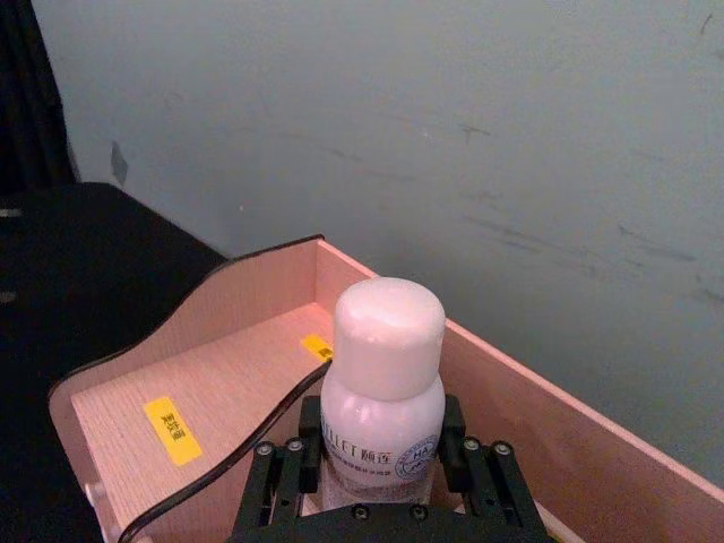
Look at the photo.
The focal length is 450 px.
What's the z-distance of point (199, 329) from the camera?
11.5 inches or so.
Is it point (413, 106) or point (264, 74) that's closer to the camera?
Point (413, 106) is nearer.
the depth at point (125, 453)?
Looks like 8.8 inches.
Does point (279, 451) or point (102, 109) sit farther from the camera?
Point (102, 109) lies farther out.
